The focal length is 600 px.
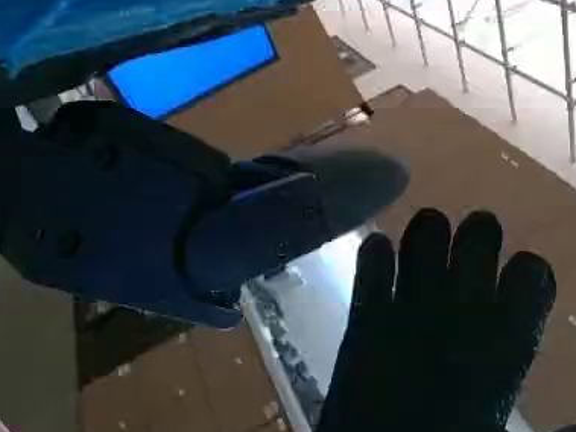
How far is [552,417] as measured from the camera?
197.6 cm

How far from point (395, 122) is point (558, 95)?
1.01 meters

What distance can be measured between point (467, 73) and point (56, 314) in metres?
3.07

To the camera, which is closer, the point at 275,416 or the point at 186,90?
the point at 186,90

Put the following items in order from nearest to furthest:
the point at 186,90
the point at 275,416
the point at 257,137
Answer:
the point at 186,90, the point at 275,416, the point at 257,137

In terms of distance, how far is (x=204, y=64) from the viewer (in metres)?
1.31

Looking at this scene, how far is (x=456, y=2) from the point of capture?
414.5 centimetres

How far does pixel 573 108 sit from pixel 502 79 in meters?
0.63

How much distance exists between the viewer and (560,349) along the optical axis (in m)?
2.13

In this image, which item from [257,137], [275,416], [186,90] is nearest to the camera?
[186,90]

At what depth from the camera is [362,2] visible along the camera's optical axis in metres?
5.06

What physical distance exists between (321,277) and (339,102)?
125.8 cm

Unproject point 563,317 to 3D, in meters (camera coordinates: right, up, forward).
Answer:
(1.042, -0.384, 2.218)

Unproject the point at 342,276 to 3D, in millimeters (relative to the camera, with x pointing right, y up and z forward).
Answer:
(271, -290, 2947)

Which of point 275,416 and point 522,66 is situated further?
point 522,66

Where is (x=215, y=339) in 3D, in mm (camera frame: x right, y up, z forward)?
(-310, -531, 2672)

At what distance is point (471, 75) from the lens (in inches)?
163.29

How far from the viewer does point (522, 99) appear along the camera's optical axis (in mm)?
3722

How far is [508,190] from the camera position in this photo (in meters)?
2.79

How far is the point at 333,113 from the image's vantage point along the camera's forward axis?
369.5cm

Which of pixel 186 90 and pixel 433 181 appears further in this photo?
pixel 433 181

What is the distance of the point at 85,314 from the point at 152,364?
637 millimetres

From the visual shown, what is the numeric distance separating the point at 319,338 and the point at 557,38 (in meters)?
2.27
